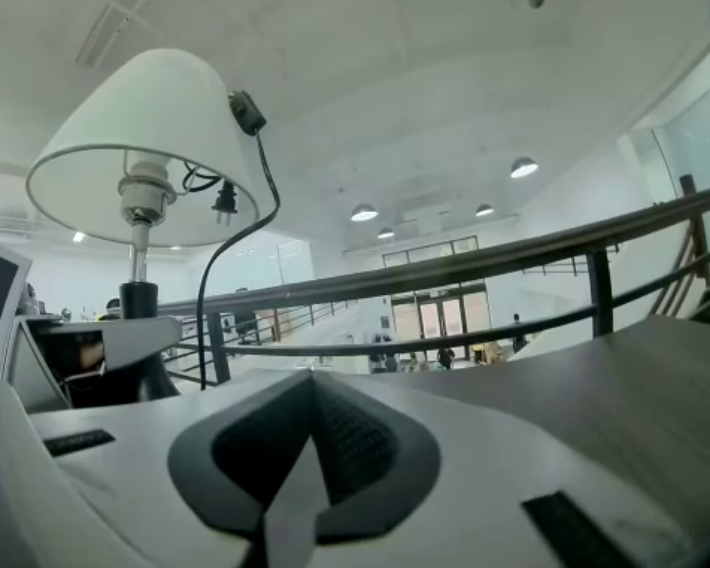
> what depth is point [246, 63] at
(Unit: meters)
1.58 m
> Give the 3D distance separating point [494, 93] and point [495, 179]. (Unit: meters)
2.87 m
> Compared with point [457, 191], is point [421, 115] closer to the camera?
yes
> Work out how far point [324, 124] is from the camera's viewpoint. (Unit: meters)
2.92 m
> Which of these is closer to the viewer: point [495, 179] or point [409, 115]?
point [409, 115]
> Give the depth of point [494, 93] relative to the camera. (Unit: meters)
2.58 m
